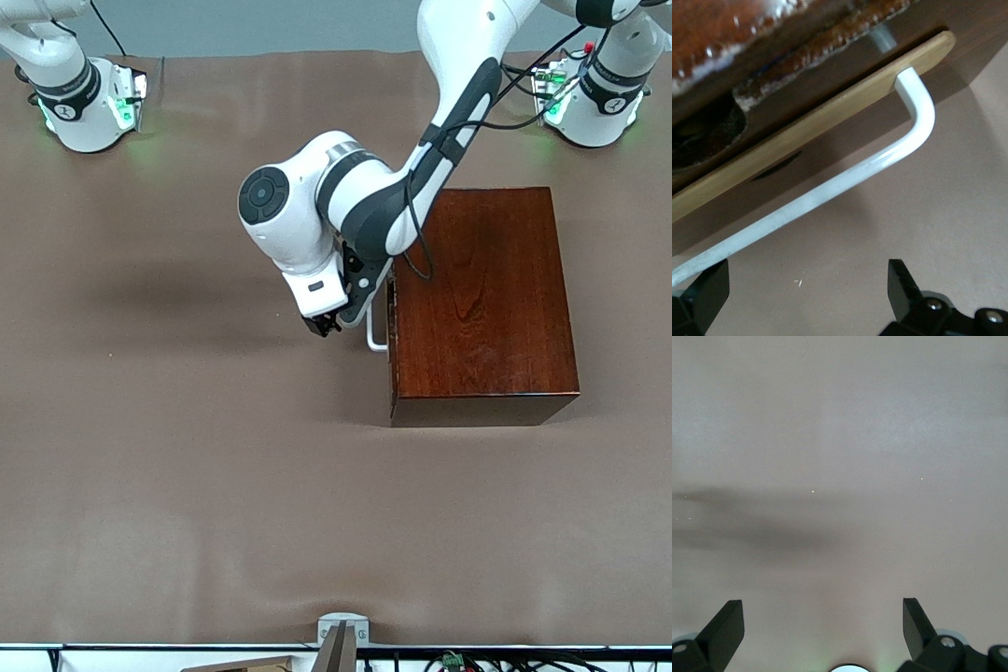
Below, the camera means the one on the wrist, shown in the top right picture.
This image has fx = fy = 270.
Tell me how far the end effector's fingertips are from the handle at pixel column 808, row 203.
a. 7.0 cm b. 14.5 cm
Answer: a.
